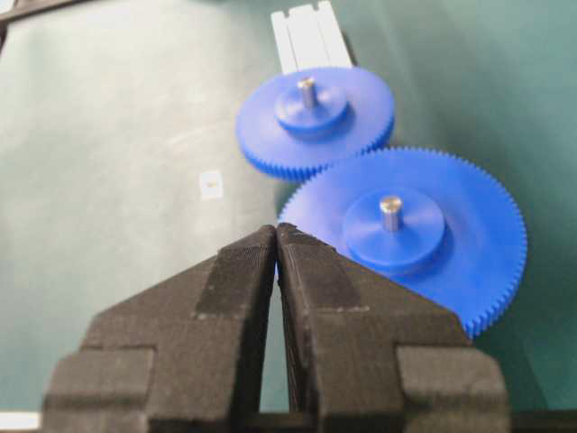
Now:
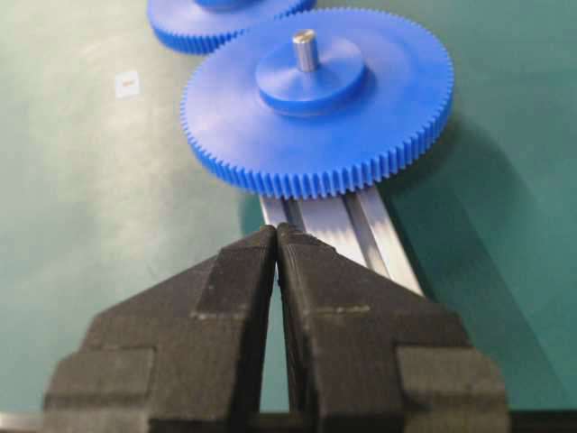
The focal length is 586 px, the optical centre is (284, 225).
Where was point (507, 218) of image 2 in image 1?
[569, 380]
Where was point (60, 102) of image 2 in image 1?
[150, 198]
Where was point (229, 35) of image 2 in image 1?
[314, 170]
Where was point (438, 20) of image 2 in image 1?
[508, 144]
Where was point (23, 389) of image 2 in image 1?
out of view
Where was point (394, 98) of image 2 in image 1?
[470, 265]
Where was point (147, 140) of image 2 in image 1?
hidden
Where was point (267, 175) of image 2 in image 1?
hidden
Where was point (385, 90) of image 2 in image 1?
[462, 254]
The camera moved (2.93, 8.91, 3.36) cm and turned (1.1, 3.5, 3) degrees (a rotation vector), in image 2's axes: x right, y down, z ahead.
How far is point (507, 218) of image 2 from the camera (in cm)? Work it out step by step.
In image 1: (569, 380)
Lens distortion: small
Corrected for the turn = (569, 380) rotated by (-1.1, -3.5, -3) degrees = (535, 374)
Disparity in y = 374 - 218 = 156 px
Pixels from centre = 374 - 225 = 149 px
Depth = (focal length · move down - pixels from centre · move ahead) / disparity = (586 · 8.91 - 149 · 3.36) / 156 = (5221.26 - 500.64) / 156 = 4720.62 / 156 = 30.3 cm
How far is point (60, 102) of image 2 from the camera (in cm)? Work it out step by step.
In image 1: (150, 198)
Lens distortion: small
Corrected for the turn = (150, 198) rotated by (-1.1, -3.5, -3) degrees = (111, 217)
Disparity in y = 217 - 102 = 115 px
Pixels from centre = 217 - 225 = -8 px
Depth = (focal length · move down - pixels from centre · move ahead) / disparity = (586 · 8.91 - (-8) · 3.36) / 115 = (5221.26 - (-26.88)) / 115 = 5248.14 / 115 = 45.6 cm
